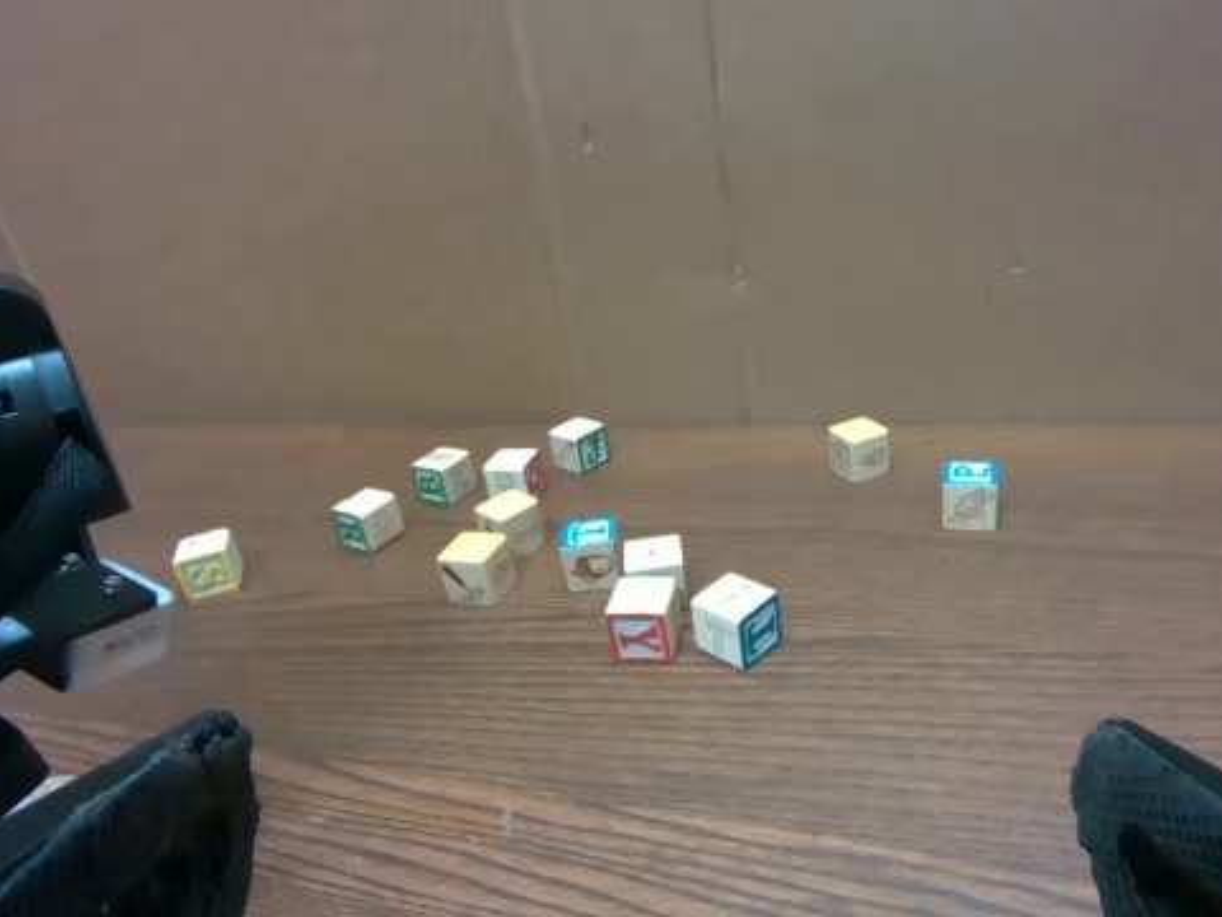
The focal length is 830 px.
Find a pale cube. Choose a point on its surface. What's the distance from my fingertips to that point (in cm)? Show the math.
Where the fingertips would meet: pixel (681, 758), depth: about 9.5 cm
Pale cube: pixel (737, 602), depth: about 39.0 cm
Ahead = object depth - fingertip depth = 39.0 - 9.5 = 29.5 cm
Right of the fingertips: about 2.6 cm
Down from the fingertips: about 3.5 cm
Total distance = sqrt(ahead^2 + right^2 + down^2) = sqrt(29.5^2 + 2.6^2 + 3.5^2) = 29.8 cm
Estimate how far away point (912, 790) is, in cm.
31.4
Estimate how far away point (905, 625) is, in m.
0.405
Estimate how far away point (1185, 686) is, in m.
0.345
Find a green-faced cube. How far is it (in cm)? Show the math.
Location: (370, 523)
Edge pixels: (339, 535), (399, 505)
Size in pixels = sqrt((399 - 339)^2 + (535 - 505)^2) = 67 px
Actual size: about 4.2 cm
Distance from the camera = focal length * actual size / size in pixels = 830 * 4.2 / 67 = 52.0 cm
